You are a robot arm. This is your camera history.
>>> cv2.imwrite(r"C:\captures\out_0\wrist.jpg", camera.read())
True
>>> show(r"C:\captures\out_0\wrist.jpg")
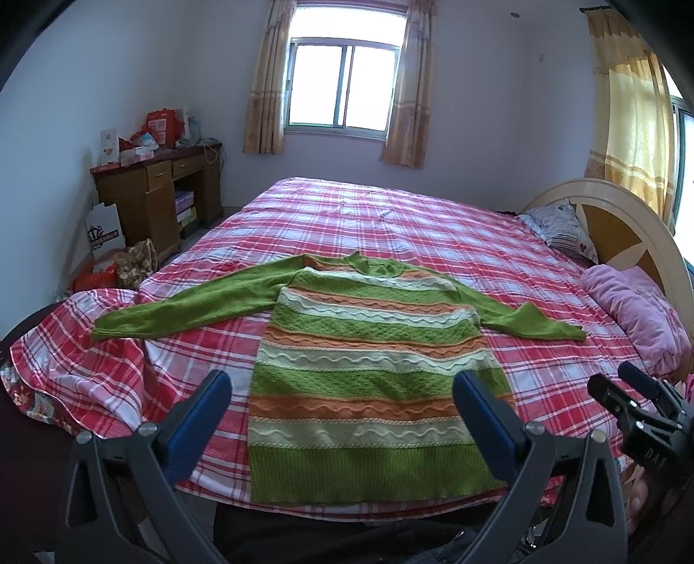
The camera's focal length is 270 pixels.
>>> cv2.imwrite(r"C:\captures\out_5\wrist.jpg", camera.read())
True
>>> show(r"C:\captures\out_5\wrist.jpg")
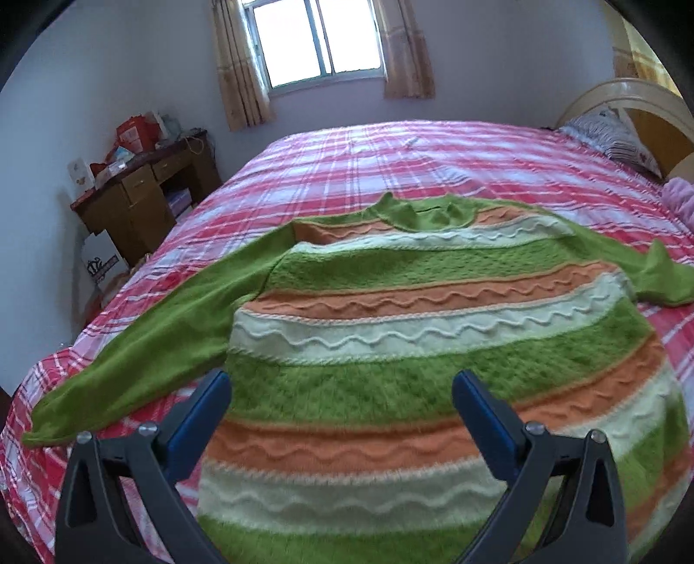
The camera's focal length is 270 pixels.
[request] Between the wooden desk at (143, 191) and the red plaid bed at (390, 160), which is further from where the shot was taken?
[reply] That would be the wooden desk.
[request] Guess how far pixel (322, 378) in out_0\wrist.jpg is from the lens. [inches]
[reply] Pixel (322, 378) in out_0\wrist.jpg sits about 14.0 in away.
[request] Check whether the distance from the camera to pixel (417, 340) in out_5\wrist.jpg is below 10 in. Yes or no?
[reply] yes
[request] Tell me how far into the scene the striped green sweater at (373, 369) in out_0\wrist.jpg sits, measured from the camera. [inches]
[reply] The striped green sweater at (373, 369) in out_0\wrist.jpg sits about 14.3 in away.
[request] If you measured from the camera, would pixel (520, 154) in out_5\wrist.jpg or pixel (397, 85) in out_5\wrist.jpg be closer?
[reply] Pretty sure it's pixel (520, 154) in out_5\wrist.jpg.
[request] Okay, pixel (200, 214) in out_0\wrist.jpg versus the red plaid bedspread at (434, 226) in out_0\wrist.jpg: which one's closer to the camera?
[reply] Going with the red plaid bedspread at (434, 226) in out_0\wrist.jpg.
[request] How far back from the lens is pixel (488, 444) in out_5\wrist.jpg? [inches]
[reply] Estimated at 2.8 in.
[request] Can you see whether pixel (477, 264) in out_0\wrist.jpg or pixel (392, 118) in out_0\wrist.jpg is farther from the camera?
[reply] Pixel (392, 118) in out_0\wrist.jpg is the farther one.
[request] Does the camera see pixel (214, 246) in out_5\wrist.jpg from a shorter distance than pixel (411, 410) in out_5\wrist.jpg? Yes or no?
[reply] no
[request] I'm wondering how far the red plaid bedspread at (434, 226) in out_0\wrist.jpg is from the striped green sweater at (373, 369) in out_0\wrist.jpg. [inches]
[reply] I get 31.4 in.
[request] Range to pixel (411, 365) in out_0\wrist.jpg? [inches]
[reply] About 14.5 in.
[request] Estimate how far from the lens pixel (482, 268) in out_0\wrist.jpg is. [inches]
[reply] I'd say 27.8 in.
